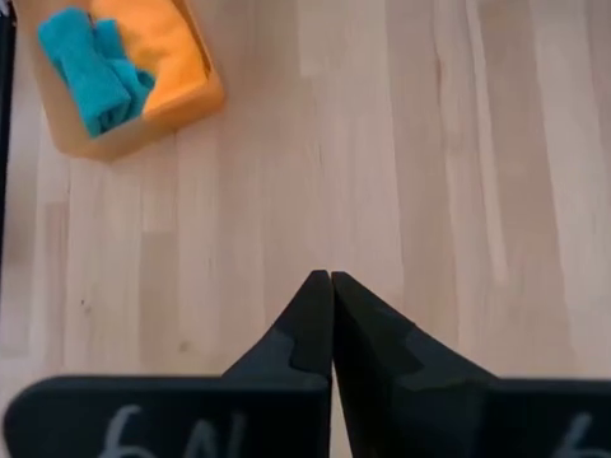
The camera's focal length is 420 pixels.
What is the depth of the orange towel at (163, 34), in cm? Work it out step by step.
Actual size ≈ 7.4 cm
Edges: (126, 54), (186, 23)
Size in pixels = √((186 − 126)² + (54 − 23)²) = 68 px
Depth = focal length × actual size ÷ size in pixels = 420 × 7.4 ÷ 68 = 45.7 cm
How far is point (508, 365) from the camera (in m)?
0.38
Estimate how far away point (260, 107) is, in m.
0.46
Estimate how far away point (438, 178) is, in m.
0.41
